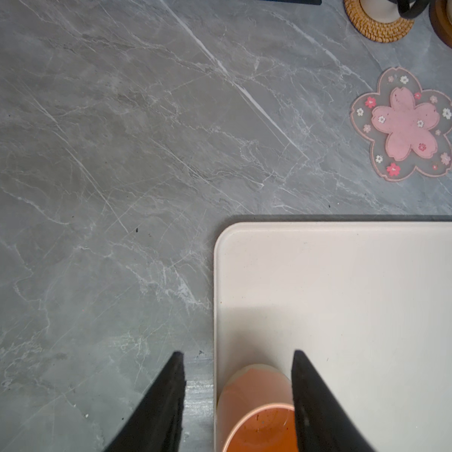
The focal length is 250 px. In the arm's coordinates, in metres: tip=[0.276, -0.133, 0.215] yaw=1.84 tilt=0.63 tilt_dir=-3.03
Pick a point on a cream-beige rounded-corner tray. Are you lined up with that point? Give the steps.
Cream-beige rounded-corner tray: pixel (374, 313)
Going straight down, the gripper lands at: (215, 299)
Offset right in the picture ~ 0.195 m
Offset up in the picture ~ -0.020 m
Picture right, in the arm's axes = (cos(yaw), sin(yaw)) = (cos(1.84), sin(1.84)) = (-0.266, 0.964)
Picture up, in the arm's axes = (-sin(yaw), cos(yaw)) = (-0.964, -0.266)
Move = offset right * picture right + offset up * picture up = 0.195 * (-0.266, 0.964) + (-0.020) * (-0.964, -0.266) = (-0.033, 0.193) m
New position = tip + move = (0.276, -0.133) + (-0.033, 0.193) = (0.243, 0.060) m
Length of the move = sqrt((-0.033)**2 + 0.193**2) = 0.196 m
Lined up (within 0.02 m)? 0.196 >= 0.02, so no
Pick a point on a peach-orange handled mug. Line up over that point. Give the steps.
Peach-orange handled mug: pixel (255, 411)
Going straight down, the gripper lands at: (215, 299)
Offset right in the picture ~ 0.028 m
Offset up in the picture ~ -0.067 m
Picture right, in the arm's axes = (cos(yaw), sin(yaw)) = (cos(1.84), sin(1.84)) = (-0.266, 0.964)
Picture up, in the arm's axes = (-sin(yaw), cos(yaw)) = (-0.964, -0.266)
Move = offset right * picture right + offset up * picture up = 0.028 * (-0.266, 0.964) + (-0.067) * (-0.964, -0.266) = (0.057, 0.045) m
New position = tip + move = (0.276, -0.133) + (0.057, 0.045) = (0.333, -0.088) m
Length of the move = sqrt(0.057**2 + 0.045**2) = 0.073 m
Lined up before the move (within 0.02 m)? 0.073 >= 0.02, so no
